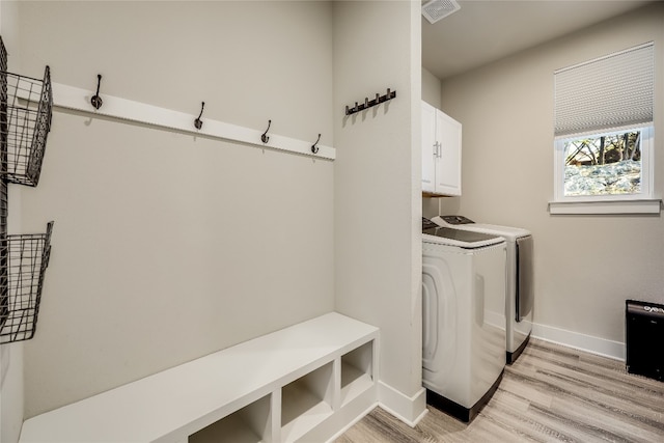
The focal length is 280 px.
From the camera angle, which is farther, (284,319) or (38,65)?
(284,319)

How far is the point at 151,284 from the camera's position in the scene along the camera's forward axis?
1.27 metres

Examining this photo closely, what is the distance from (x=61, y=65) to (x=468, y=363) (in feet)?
7.61

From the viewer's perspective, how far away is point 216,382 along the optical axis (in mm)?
1225

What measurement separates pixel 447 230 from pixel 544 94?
5.79ft

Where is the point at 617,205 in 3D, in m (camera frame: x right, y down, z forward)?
(2.30, -0.13, 2.24)

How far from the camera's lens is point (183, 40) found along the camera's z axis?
1354mm

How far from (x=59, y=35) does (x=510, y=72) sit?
135 inches

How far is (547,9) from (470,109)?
1010 mm

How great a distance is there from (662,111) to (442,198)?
5.77 feet

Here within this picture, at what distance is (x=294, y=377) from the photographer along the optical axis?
1.29 metres

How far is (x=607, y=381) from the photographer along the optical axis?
1.95 m

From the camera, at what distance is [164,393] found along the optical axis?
45.3 inches

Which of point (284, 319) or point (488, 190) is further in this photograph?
point (488, 190)

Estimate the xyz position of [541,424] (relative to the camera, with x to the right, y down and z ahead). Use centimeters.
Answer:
(117, 114, 155)

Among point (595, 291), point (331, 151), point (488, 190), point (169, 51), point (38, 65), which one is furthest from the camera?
point (488, 190)

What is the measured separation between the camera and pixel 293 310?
5.92 ft

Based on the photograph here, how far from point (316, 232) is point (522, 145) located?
7.51ft

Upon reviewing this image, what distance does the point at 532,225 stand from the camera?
2.67 meters

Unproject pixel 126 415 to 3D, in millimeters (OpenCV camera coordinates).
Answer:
(-762, 718, 1028)

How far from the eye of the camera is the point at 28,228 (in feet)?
3.29

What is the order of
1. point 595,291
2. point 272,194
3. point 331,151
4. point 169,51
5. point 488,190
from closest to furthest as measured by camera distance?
point 169,51, point 272,194, point 331,151, point 595,291, point 488,190

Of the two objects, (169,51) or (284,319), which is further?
(284,319)
